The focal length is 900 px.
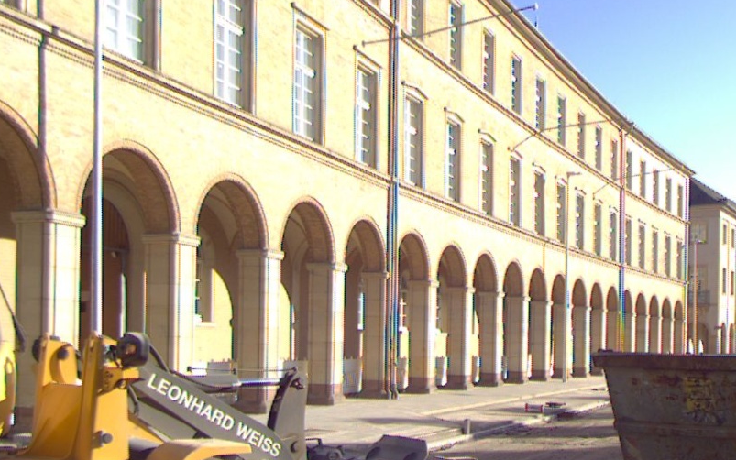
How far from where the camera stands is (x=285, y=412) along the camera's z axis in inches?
227

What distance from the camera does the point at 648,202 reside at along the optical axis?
2213 inches

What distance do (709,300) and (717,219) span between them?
289 inches

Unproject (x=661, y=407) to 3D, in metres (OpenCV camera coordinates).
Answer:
(2.63, 1.51, 7.76)

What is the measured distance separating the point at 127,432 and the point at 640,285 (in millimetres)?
52694

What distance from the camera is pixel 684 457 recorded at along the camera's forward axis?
25.7 feet

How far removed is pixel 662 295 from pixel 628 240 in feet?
29.7

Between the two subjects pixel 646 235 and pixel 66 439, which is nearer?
pixel 66 439

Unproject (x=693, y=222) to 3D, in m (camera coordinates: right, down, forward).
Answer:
(27.62, -0.66, 74.87)

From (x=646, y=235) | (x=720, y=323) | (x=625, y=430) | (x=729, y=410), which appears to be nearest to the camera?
(x=729, y=410)

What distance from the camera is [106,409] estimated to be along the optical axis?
4713 millimetres

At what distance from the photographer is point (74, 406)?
4.62 meters

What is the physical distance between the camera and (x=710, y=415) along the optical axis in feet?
24.6

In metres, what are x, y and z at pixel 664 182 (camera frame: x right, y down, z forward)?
(20.09, -3.03, 60.06)

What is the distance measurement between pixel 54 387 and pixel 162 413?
799 mm

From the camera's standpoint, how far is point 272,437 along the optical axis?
5439 mm

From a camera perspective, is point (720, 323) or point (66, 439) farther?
point (720, 323)

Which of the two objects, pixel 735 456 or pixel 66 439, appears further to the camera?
pixel 735 456

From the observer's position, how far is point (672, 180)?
6224 cm

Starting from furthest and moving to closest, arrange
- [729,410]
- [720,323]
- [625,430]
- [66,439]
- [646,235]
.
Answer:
[720,323] > [646,235] > [625,430] > [729,410] > [66,439]

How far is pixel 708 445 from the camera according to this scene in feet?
25.1

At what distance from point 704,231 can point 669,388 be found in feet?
233

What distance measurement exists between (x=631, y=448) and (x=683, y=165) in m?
58.8
